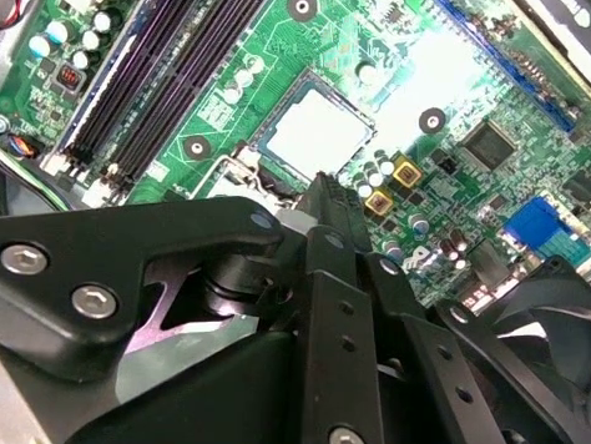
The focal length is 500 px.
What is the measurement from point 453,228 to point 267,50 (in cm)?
12.5

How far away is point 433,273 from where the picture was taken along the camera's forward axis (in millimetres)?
261

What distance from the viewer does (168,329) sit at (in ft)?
0.341

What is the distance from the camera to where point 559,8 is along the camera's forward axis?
0.134 meters

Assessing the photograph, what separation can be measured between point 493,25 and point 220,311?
0.130 meters

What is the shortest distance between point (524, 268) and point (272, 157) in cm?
14.0

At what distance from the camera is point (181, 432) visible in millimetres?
63

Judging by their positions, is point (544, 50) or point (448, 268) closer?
point (544, 50)

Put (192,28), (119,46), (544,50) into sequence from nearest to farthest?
(544,50)
(119,46)
(192,28)

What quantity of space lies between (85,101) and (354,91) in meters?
0.108

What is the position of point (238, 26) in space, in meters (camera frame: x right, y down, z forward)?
(-0.022, -0.077, 0.197)

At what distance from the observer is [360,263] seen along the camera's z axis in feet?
0.422

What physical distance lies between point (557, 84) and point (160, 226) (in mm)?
137

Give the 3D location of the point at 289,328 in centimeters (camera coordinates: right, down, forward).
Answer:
(-0.1, 2.1, 9.5)

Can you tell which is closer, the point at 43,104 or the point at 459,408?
the point at 459,408

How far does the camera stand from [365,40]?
0.204m

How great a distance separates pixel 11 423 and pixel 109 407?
0.045 feet

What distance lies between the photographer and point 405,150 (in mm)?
228

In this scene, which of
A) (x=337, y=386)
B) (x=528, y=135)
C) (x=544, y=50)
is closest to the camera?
(x=337, y=386)

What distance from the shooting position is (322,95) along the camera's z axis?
0.692 feet

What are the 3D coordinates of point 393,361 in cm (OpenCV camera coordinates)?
(2.0, 2.9, 10.1)

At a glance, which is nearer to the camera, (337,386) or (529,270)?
(337,386)

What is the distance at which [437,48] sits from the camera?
20.6 cm
